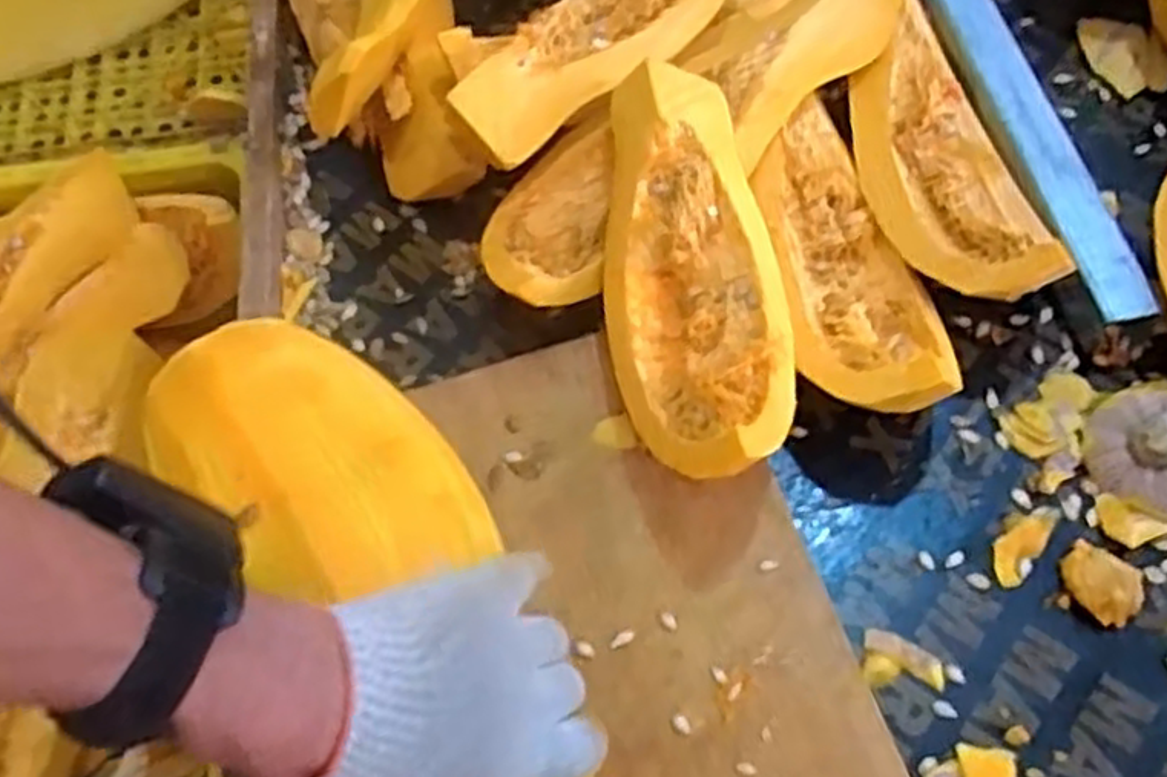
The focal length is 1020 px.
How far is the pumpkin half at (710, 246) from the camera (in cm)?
61.3
